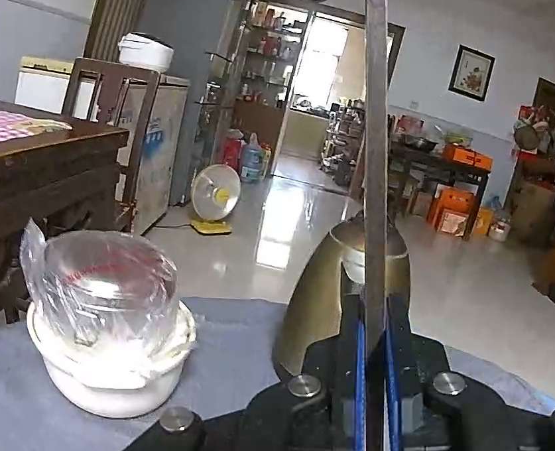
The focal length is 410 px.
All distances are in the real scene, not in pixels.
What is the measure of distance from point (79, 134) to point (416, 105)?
4.223 m

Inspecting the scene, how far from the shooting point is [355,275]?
41.2 cm

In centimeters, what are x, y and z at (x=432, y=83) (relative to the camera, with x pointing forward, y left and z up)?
(412.3, -169.5, 160.1)

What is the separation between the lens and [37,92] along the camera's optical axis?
136.9cm

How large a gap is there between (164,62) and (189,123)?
62.7cm

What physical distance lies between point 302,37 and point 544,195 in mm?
3334

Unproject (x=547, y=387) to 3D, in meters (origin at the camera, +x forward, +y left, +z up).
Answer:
(1.446, -1.174, -0.773)

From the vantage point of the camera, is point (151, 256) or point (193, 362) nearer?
point (151, 256)

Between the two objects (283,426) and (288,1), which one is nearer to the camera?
(283,426)

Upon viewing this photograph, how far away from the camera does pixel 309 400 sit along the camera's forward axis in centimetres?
7.8

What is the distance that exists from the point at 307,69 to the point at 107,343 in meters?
4.605

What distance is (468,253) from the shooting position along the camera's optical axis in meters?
3.345

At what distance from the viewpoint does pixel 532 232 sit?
400.7cm

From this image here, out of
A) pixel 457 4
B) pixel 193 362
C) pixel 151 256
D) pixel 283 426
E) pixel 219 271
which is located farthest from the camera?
pixel 457 4

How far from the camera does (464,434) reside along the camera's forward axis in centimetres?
6.1

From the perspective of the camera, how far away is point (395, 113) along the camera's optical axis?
13.974 ft

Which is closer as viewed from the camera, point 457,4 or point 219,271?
point 219,271

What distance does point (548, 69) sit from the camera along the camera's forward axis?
152.46 inches

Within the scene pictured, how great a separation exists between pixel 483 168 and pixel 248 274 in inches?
107.58

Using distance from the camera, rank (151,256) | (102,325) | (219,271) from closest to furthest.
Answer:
(102,325) < (151,256) < (219,271)

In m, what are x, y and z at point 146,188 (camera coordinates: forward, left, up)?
(2.082, 0.702, 0.183)

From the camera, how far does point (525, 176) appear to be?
429.7 centimetres

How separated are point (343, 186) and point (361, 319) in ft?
15.489
